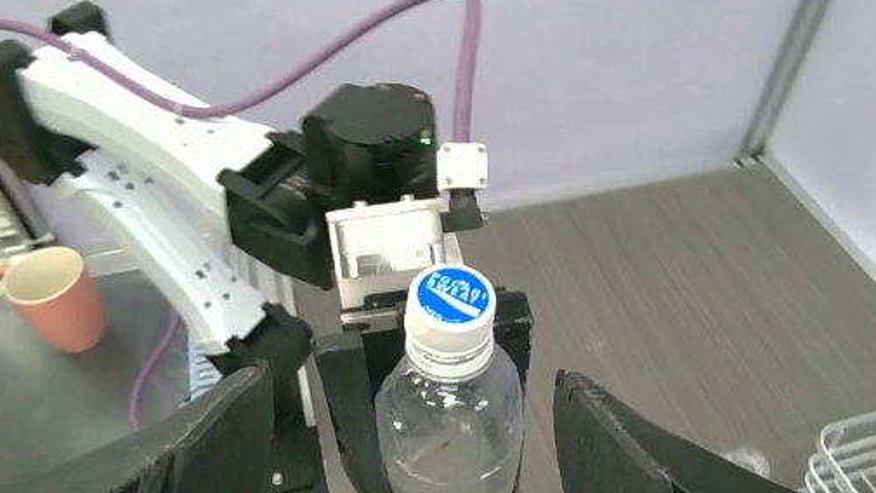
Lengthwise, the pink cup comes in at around 4.8 inches.
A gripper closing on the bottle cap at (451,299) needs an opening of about 1.1 inches.
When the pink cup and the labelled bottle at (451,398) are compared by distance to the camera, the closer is the labelled bottle.
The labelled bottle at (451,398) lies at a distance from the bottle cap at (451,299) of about 1.5 inches.
